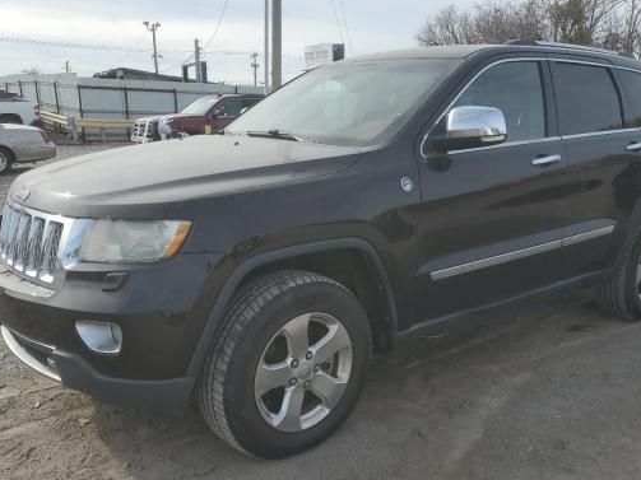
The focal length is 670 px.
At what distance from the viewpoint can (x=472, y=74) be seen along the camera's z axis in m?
3.55

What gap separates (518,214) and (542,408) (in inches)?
40.8

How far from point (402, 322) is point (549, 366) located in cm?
130

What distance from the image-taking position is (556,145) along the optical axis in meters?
3.85

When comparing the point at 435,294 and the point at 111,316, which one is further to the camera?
the point at 435,294

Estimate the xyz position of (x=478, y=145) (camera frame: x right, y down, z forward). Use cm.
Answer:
(80, -48, 339)

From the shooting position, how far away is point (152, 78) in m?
45.0

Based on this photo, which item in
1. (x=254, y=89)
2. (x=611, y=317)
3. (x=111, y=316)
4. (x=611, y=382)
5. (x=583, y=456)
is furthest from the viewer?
(x=254, y=89)

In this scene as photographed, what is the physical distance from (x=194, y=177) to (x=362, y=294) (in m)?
1.00

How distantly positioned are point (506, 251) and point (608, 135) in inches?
51.1

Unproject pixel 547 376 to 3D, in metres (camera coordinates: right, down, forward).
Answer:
(1.32, 0.80, 3.85)

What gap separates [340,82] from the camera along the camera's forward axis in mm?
4018

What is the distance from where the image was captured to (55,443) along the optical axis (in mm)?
3156

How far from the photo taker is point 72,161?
360cm

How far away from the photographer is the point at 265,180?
9.27 feet

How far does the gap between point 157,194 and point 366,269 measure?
1.03 metres

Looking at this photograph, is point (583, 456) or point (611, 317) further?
point (611, 317)

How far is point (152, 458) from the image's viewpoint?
3.02 metres

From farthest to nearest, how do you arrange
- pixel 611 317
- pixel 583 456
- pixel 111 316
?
pixel 611 317 > pixel 583 456 > pixel 111 316

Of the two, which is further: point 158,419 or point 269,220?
point 158,419

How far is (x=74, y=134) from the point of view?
87.6 ft

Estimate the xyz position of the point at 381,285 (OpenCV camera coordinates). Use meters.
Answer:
(0.29, 0.21, 3.12)

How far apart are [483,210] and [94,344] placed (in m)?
1.97
